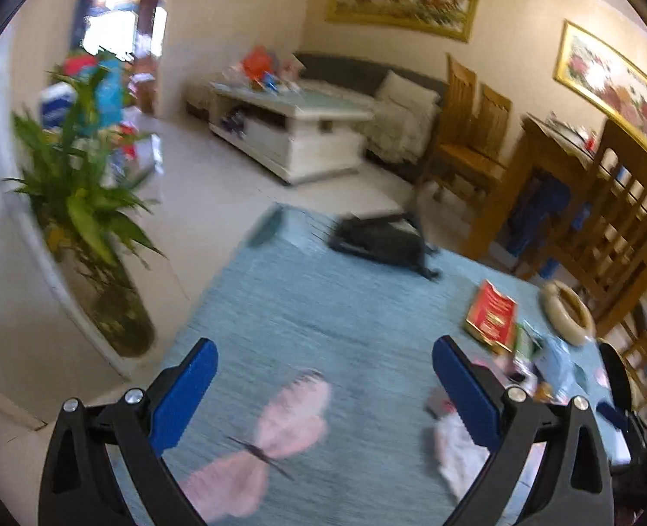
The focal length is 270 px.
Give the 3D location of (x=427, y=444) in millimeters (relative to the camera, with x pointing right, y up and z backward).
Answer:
(88, -155, -176)

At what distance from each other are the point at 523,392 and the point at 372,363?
0.587ft

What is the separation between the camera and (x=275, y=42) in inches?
100.51

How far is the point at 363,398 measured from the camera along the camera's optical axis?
0.669 feet

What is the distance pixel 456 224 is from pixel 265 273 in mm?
1491

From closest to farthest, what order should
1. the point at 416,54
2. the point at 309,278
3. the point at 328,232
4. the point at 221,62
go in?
the point at 309,278, the point at 328,232, the point at 416,54, the point at 221,62

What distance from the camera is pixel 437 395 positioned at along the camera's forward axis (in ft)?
0.68

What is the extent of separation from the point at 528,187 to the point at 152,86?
12.849 ft

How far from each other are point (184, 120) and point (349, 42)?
2083mm

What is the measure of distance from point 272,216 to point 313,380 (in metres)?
0.24

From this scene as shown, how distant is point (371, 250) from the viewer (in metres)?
0.32

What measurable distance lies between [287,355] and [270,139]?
1.41 m

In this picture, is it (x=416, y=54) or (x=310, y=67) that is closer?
(x=416, y=54)

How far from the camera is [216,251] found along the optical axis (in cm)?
98.5

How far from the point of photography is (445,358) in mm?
96

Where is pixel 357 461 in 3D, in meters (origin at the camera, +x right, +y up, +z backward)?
(0.026, -0.153, -0.162)

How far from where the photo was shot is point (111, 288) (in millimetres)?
496

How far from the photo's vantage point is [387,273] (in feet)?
1.03

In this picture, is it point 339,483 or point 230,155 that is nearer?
point 339,483

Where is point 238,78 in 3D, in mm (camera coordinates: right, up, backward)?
(-601, 1288, -1463)

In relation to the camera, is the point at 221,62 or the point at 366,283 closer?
the point at 366,283

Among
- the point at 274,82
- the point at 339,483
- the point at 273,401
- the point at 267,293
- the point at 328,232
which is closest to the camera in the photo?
the point at 339,483

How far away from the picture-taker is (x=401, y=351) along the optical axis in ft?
0.80
